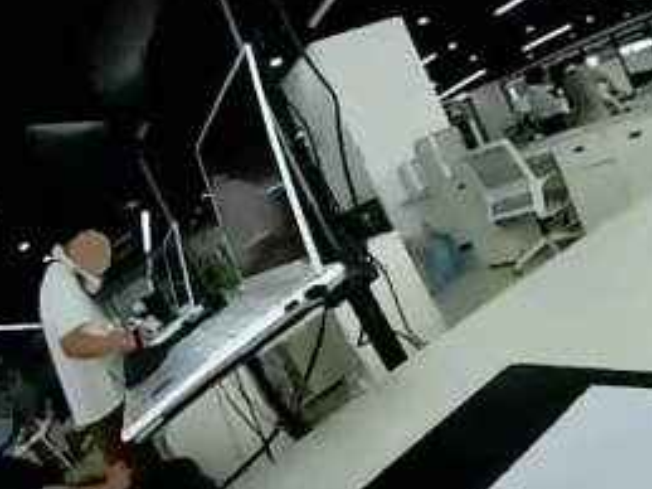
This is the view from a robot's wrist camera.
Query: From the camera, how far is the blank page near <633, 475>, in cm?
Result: 20.5 cm
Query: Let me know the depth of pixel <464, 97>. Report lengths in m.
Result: 5.303 m
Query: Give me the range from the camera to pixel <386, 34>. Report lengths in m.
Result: 4.753 m
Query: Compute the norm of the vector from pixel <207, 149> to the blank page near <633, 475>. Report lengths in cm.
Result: 67.7 cm
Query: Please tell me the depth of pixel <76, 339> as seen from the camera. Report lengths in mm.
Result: 1961 mm
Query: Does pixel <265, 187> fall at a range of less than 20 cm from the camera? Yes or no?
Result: no
